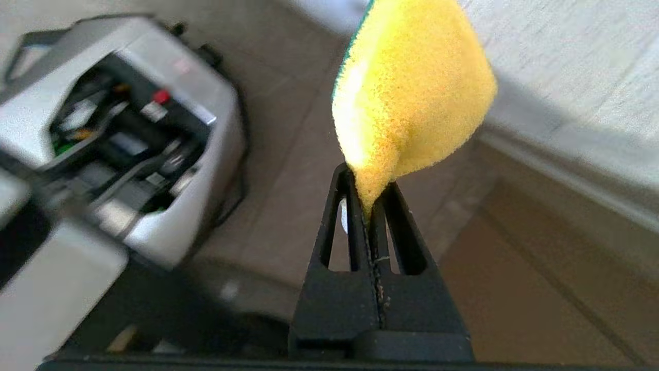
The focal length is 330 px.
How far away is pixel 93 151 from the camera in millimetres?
774

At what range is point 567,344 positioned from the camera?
792 millimetres

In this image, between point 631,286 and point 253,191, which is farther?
point 253,191

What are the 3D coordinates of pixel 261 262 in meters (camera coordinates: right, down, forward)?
(-0.253, 0.276, 1.189)

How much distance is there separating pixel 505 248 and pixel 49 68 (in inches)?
51.47

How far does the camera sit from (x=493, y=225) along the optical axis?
3.704 ft

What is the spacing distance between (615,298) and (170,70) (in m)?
1.091

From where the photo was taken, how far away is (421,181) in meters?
1.199

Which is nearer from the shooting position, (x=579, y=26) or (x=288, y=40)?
(x=579, y=26)

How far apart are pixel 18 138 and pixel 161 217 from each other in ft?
1.152

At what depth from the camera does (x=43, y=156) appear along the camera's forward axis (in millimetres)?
772

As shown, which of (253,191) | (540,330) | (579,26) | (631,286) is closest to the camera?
(579,26)

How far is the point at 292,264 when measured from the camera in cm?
120.9

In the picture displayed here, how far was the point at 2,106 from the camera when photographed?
2.368 ft

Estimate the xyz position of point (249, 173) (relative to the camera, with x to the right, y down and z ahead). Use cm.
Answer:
(-26.7, -3.9, 107.5)

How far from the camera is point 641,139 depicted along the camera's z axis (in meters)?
0.195

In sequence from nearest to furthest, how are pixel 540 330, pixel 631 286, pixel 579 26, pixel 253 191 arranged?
pixel 579 26 → pixel 631 286 → pixel 540 330 → pixel 253 191

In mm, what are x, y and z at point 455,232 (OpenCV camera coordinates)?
(479, 180, 1280)

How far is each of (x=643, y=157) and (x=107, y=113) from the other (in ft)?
3.095

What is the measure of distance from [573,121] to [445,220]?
1082mm

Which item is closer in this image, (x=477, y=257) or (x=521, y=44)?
(x=521, y=44)

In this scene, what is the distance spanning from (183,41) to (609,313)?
1135mm

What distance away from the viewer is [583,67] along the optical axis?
20.6 cm
